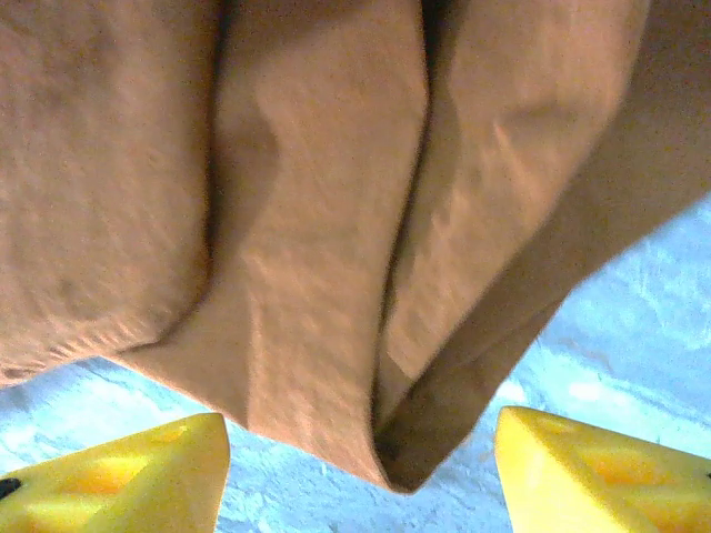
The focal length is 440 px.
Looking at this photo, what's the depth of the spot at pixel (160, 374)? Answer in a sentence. The range from the camera to the spot at pixel (160, 374) is 19.1 centimetres.
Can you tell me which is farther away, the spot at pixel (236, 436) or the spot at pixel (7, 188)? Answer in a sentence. Ranking the spot at pixel (236, 436) and the spot at pixel (7, 188) by depth, the farther comes out as the spot at pixel (236, 436).
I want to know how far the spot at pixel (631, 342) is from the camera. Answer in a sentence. Relative to the camera, the spot at pixel (631, 342) sits at a depth of 17.0 centimetres.
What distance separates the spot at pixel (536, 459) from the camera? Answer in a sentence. The spot at pixel (536, 459) appears at a camera distance of 7.4 centimetres.
